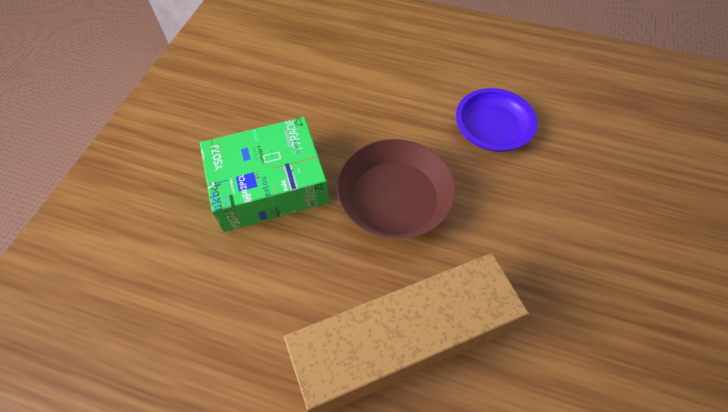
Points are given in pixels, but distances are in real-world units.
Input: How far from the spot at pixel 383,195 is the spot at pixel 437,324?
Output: 12.4 centimetres.
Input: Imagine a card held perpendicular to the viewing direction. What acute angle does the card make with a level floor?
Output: 30°.
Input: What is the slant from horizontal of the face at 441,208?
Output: 57°.
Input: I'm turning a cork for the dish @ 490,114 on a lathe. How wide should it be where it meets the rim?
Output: 6.1 centimetres.
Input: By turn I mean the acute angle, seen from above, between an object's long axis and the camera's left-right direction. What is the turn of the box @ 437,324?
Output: 22°.
